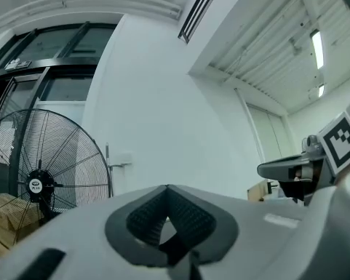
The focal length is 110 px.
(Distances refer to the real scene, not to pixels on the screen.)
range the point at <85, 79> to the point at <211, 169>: 198.2 cm
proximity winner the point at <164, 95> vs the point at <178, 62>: the point at <164, 95>
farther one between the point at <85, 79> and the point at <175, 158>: the point at <85, 79>
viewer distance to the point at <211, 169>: 108.5 cm
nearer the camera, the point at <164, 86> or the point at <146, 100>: the point at <146, 100>
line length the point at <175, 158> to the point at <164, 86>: 78.5 cm
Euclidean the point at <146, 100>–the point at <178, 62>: 94.2 cm
